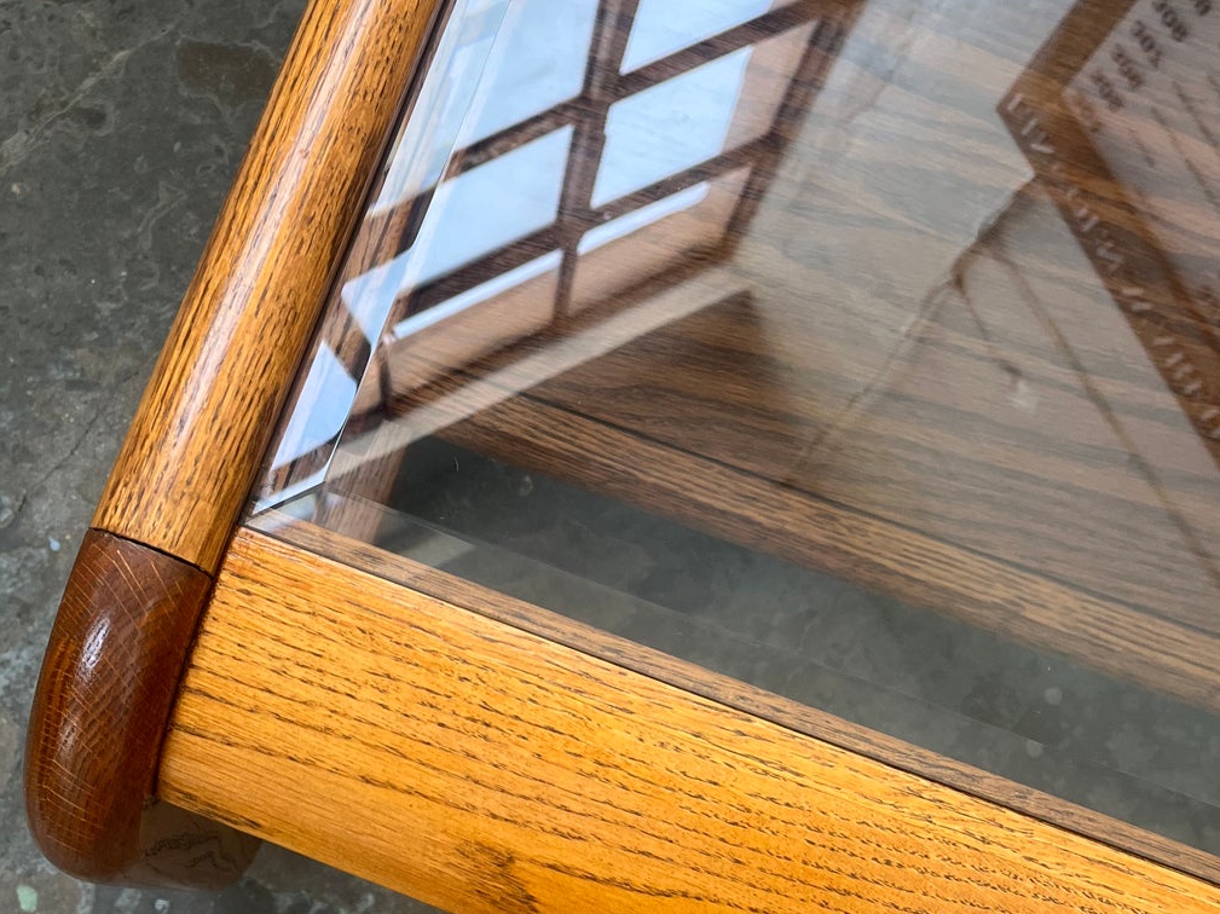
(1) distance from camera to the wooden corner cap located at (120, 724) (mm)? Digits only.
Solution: 516
